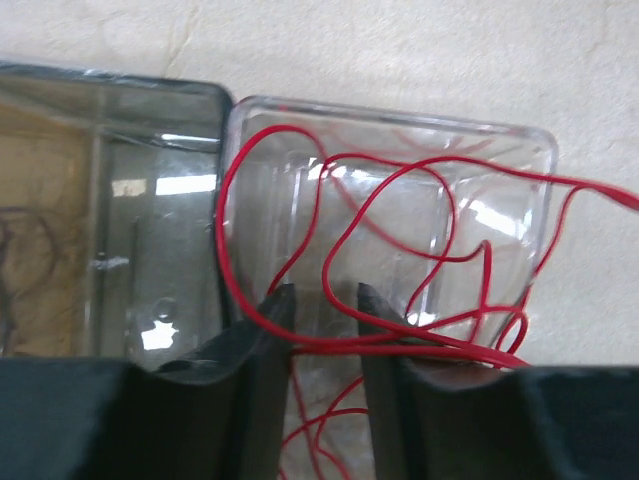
Relative to the camera, the surface at (409, 365) sits at a depth of 0.072 m.
The surface at (247, 254) sits 0.162 m from the camera.
Between the surface at (237, 360) and the surface at (307, 399), the one more in the foreground is the surface at (237, 360).
Measured from the camera, the surface at (346, 153) is 0.155 m away.
The surface at (584, 79) sits 0.154 m from the camera.
